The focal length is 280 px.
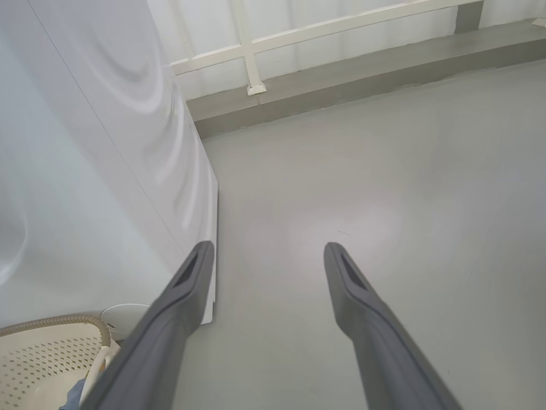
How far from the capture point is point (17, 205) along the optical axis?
0.281 meters

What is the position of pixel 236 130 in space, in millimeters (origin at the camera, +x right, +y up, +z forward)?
(-148, 286, 1097)

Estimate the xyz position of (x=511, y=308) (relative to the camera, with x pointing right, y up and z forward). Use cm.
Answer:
(37.2, -16.1, 42.9)

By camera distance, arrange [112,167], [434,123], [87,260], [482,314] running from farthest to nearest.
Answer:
[434,123] → [482,314] → [87,260] → [112,167]

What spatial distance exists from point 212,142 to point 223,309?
71.1 cm

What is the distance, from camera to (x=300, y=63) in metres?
1.210

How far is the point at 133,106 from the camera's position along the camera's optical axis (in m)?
0.377

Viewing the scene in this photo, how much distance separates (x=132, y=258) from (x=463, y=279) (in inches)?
20.80

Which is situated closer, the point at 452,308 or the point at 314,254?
the point at 452,308

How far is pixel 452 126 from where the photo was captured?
0.837 metres

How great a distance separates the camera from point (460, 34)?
121.4cm

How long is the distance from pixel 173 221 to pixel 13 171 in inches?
7.92

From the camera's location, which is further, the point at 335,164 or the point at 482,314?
the point at 335,164

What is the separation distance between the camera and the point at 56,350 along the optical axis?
0.427 m

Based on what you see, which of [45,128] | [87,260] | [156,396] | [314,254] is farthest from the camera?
[314,254]

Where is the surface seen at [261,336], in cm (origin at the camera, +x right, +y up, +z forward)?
(-2.1, -22.6, 46.4)

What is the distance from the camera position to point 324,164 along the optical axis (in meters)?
0.815

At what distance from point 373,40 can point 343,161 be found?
0.706m

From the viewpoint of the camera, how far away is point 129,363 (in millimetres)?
57

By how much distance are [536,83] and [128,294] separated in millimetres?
1312

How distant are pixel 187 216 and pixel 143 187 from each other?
0.147 metres

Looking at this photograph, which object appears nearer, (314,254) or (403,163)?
(314,254)

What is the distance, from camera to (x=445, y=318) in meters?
0.437
